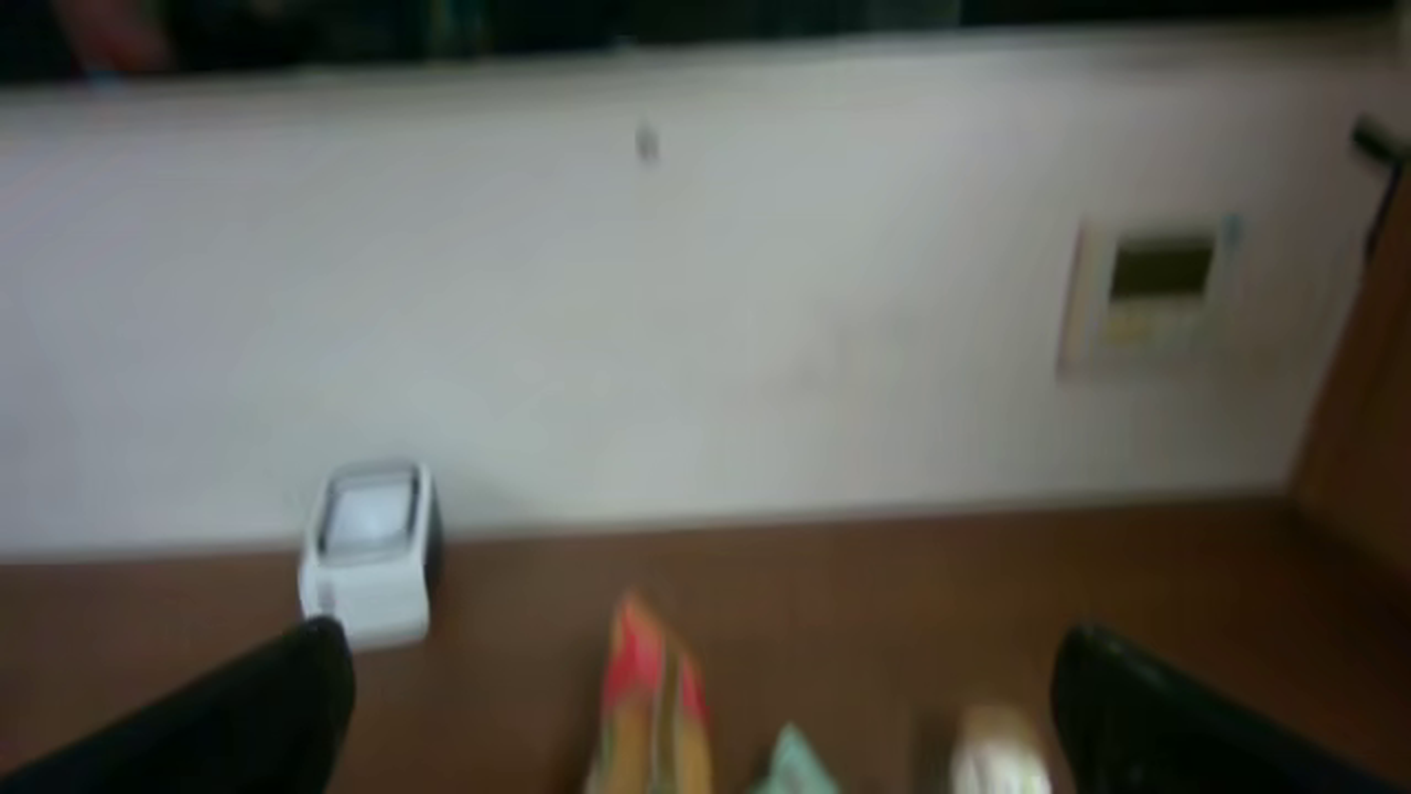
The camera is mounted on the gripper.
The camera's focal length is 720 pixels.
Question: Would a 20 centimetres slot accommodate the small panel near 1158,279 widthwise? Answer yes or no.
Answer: yes

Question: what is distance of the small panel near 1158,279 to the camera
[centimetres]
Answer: 57 centimetres

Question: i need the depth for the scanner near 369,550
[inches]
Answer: 21 inches

